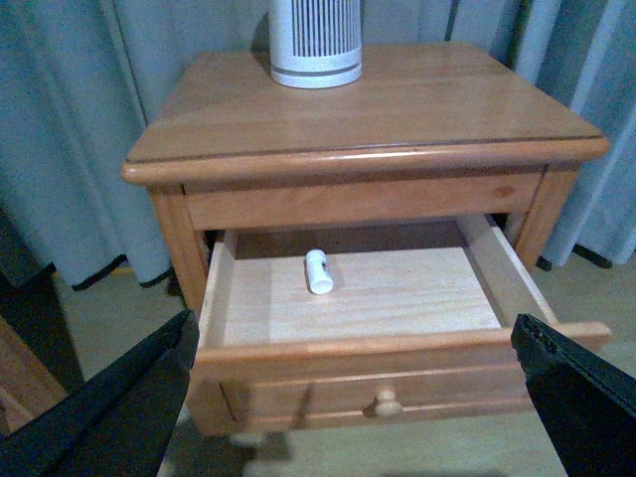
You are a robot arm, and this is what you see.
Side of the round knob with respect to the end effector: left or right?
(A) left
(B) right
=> (B)
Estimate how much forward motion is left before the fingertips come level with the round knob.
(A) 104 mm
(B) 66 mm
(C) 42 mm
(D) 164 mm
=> (D)
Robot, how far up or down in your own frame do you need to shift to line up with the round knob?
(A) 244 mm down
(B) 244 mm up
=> (A)
